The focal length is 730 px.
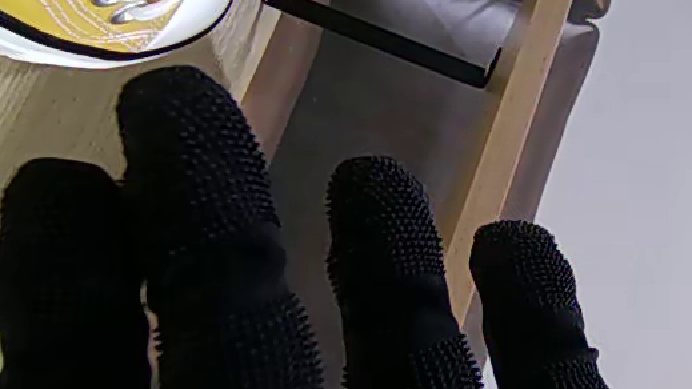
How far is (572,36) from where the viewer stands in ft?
1.673

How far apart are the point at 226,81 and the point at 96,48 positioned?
10.02 inches

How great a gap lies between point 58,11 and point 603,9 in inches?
16.76

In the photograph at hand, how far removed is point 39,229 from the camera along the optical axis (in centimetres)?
9.2

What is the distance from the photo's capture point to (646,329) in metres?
0.468

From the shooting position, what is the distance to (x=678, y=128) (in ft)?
1.610

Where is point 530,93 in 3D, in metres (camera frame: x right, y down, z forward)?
(0.068, -0.037, 0.260)

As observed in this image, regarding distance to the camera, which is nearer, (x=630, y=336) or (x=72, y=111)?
(x=72, y=111)

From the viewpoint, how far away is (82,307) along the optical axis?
0.291 ft

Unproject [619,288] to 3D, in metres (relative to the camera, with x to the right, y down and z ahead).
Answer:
(0.186, 0.064, 0.475)

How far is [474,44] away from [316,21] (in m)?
0.118

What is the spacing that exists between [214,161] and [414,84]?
0.450 meters

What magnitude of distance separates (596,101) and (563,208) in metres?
0.081

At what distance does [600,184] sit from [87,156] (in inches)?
12.98

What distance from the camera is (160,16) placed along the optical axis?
216 millimetres

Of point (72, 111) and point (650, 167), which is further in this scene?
point (650, 167)

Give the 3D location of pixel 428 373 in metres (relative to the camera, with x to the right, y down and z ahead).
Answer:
(0.012, 0.025, 0.100)

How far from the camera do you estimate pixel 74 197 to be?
0.094 m

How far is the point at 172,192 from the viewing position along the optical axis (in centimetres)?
8.8

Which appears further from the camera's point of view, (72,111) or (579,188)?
(579,188)

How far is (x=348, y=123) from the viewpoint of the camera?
52.5 centimetres
